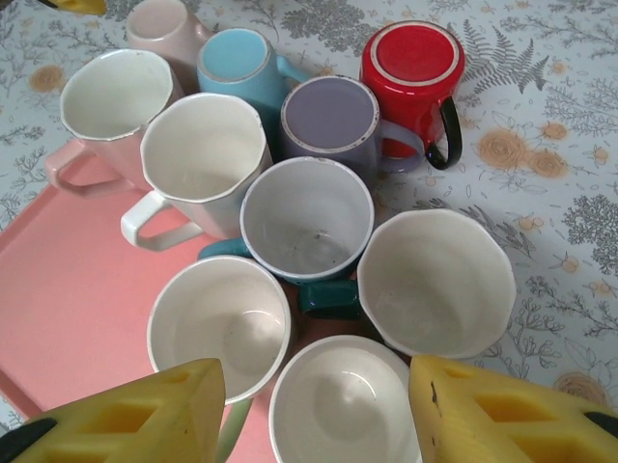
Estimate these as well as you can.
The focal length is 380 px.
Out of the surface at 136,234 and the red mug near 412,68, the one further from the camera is the red mug near 412,68.
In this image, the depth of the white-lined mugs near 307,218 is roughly 29.9 cm.
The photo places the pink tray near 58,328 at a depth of 31.9 cm.
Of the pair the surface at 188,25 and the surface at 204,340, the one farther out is the surface at 188,25.
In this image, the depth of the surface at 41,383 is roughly 30.3 cm.
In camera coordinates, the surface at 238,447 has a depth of 27.7 cm.
